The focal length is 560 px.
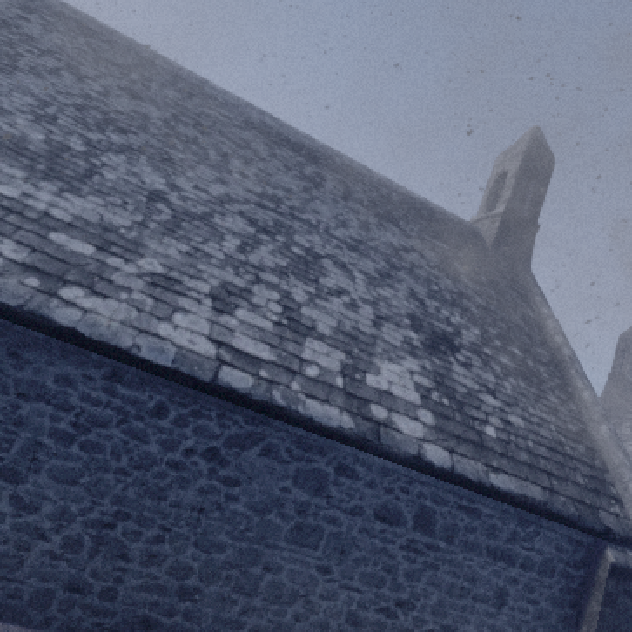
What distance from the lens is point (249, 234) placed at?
9.90 meters

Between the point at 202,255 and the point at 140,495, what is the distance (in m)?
3.38

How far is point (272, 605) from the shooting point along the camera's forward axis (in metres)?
7.69

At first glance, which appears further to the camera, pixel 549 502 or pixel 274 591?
pixel 549 502

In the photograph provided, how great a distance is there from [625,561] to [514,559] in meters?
1.88

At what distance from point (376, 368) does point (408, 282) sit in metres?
2.95

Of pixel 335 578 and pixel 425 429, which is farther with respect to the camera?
pixel 425 429

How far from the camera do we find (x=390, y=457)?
7.93 m

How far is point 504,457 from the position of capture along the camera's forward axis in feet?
29.3

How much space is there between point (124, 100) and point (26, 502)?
24.7 feet

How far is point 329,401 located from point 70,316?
3348mm

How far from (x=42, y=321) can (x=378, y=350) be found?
473cm

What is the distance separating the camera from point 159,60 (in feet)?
44.2

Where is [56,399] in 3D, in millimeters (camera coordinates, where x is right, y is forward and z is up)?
(-2809, 7085, -845)

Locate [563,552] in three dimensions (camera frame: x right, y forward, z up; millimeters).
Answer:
(3863, 8815, -3606)

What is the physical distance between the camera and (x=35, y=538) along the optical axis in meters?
7.06

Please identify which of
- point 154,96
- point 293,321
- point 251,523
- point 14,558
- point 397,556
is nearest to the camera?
point 14,558

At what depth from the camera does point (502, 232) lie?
49.2 ft

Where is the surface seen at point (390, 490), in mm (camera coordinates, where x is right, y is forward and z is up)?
(1096, 8101, -2327)

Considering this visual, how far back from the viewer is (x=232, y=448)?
7.57m

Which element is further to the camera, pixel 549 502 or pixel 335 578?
pixel 549 502

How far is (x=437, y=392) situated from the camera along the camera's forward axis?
927 centimetres

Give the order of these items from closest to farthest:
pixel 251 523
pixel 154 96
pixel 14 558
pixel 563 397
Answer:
pixel 14 558 < pixel 251 523 < pixel 563 397 < pixel 154 96
